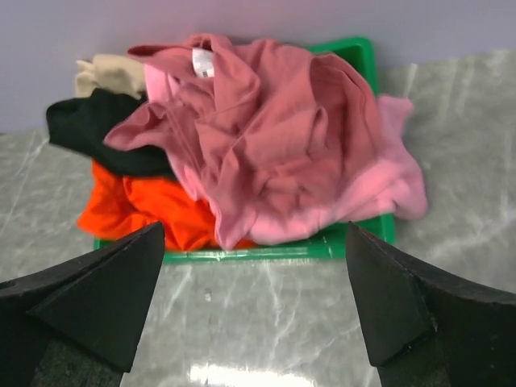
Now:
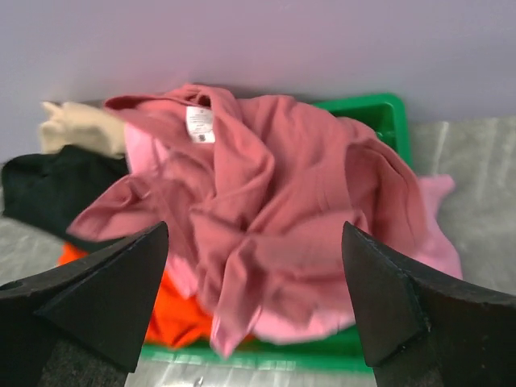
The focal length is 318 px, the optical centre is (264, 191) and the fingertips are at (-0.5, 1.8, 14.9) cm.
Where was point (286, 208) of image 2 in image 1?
[269, 115]
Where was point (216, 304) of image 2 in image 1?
[215, 187]
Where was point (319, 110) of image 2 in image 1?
[299, 49]
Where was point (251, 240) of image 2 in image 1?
[242, 138]
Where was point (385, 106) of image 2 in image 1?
[357, 47]
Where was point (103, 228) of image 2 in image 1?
[129, 142]
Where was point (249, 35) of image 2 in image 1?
out of view
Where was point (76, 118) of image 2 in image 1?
[105, 65]
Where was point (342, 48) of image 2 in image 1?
out of view
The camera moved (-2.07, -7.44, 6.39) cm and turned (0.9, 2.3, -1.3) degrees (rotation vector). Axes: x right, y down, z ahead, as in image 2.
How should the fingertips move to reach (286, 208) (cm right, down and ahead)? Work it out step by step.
In image 1: (269, 115)
Lens distortion: small
With the camera's turn undone = (269, 115) rotated by (-0.9, -2.3, 1.3) degrees = (258, 120)
Disparity in y = 120 - 208 = -88 px
Pixels from centre = 120 - 191 = -71 px
Depth = (focal length * move down - pixels from centre * move ahead) / disparity = (318 * (-7.44) - (-71) * 6.39) / (-88) = (-2365.92 - (-453.69)) / (-88) = -1912.23 / (-88) = 21.7 cm
Right of the camera = (x - centre x) * depth / focal length = (286 - 264) * 21.7 / 318 = 1.5 cm
Down from the camera = (y - centre y) * depth / focal length = (208 - 191) * 21.7 / 318 = 1.2 cm
From the fingertips = (right, down, depth) - fingertips = (1.5, 1.2, 21.7) - (-0.5, 1.8, 14.9) = (2.0, -0.6, 6.8) cm
Would closing now pinch that exact spot? no
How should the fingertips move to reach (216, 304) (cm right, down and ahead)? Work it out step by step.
In image 1: (215, 187)
Lens distortion: small
With the camera's turn undone = (215, 187) rotated by (-0.9, -2.3, 1.3) degrees = (202, 191)
Disparity in y = 191 - 304 = -113 px
Pixels from centre = 191 - 191 = 0 px
Depth = (focal length * move down - pixels from centre * move ahead) / disparity = (318 * (-7.44) - 0 * 6.39) / (-113) = (-2365.92 - 0) / (-113) = -2365.92 / (-113) = 20.9 cm
Right of the camera = (x - centre x) * depth / focal length = (216 - 264) * 20.9 / 318 = -3.2 cm
Down from the camera = (y - centre y) * depth / focal length = (304 - 191) * 20.9 / 318 = 7.4 cm
From the fingertips = (right, down, depth) - fingertips = (-3.2, 7.4, 20.9) - (-0.5, 1.8, 14.9) = (-2.7, 5.6, 6.0) cm
Would closing now pinch that exact spot? no
